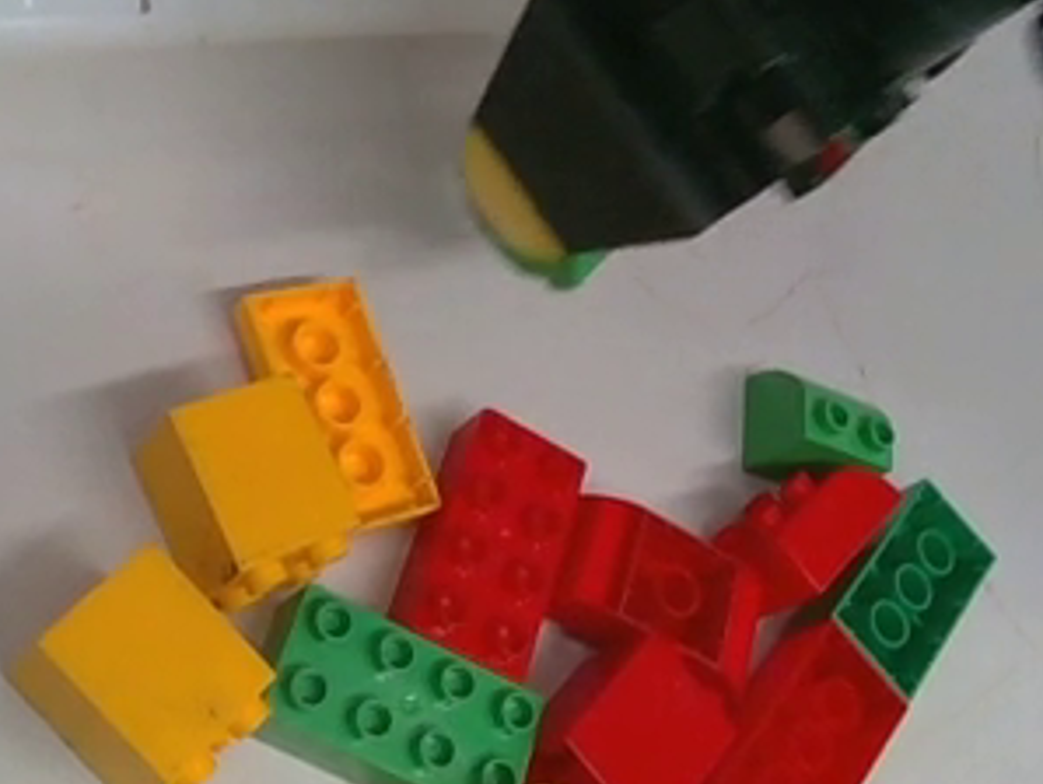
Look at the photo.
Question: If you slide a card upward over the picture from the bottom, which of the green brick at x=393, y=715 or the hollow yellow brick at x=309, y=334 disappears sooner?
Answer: the green brick

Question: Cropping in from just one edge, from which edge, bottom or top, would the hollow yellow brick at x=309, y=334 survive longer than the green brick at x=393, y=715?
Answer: bottom

